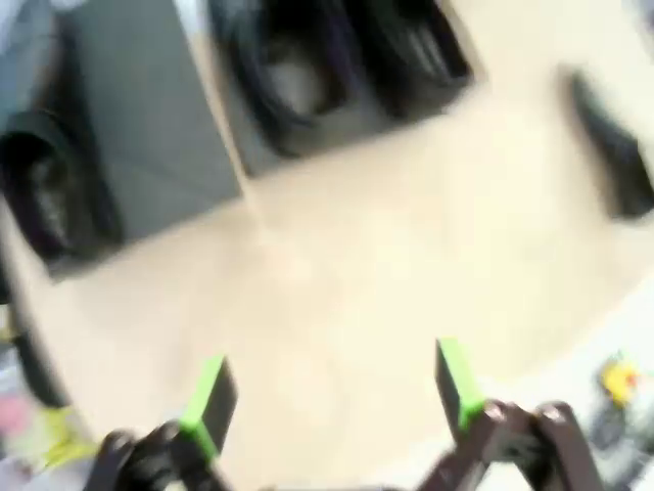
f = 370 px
Let me know the depth of point (541, 169). 45 centimetres
Let me know the depth of point (239, 417). 38 centimetres
Let me know the depth of point (387, 69). 28 centimetres
Let me know the depth of point (135, 85). 27 centimetres
Let me know the depth of point (21, 388). 36 centimetres
